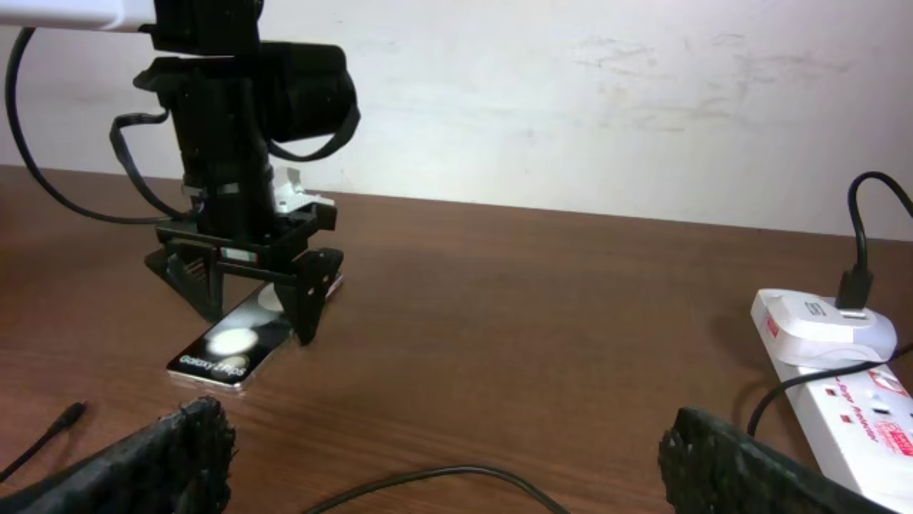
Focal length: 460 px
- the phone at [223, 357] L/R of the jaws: left
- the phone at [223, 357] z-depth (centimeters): 36.7
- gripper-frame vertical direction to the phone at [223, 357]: down
